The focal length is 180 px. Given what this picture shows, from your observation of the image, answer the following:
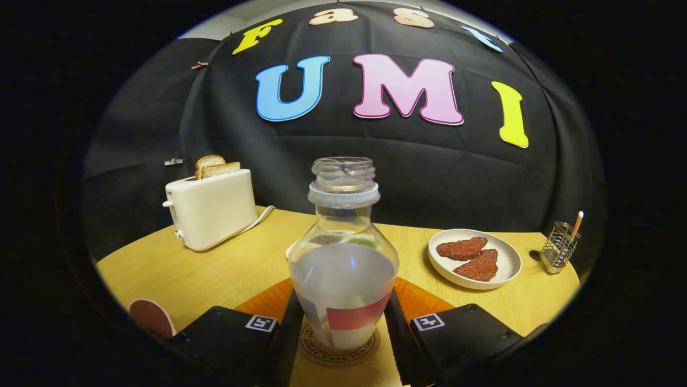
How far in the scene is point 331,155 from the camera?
55.0 centimetres

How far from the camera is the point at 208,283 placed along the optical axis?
0.198m

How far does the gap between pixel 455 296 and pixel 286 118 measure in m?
0.686

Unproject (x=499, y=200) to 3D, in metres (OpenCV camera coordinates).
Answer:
(0.518, 0.016, 0.436)

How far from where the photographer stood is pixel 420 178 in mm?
497

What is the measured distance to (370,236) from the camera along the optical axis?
0.279ft

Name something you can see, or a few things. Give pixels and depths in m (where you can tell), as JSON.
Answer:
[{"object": "wooden table", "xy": [209, 272], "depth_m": 0.230}, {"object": "white plate", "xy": [474, 258], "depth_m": 0.231}, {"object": "dark red disc", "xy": [150, 317]}, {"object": "wire holder", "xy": [560, 247]}, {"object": "orange mat", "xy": [264, 302], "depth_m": 0.083}, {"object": "cream toaster", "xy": [209, 208], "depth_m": 0.308}]

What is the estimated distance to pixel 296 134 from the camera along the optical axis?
563 mm

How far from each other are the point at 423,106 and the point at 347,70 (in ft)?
0.925

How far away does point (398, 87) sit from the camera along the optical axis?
0.446m

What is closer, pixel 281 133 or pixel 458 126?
pixel 458 126

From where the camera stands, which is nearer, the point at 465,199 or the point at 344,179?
the point at 344,179

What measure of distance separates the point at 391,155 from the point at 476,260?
39.1 cm

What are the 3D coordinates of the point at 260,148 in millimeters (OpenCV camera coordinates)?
(-309, -197, 608)

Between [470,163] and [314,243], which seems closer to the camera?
[314,243]

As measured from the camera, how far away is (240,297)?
18.1 cm

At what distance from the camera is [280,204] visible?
25.17 inches
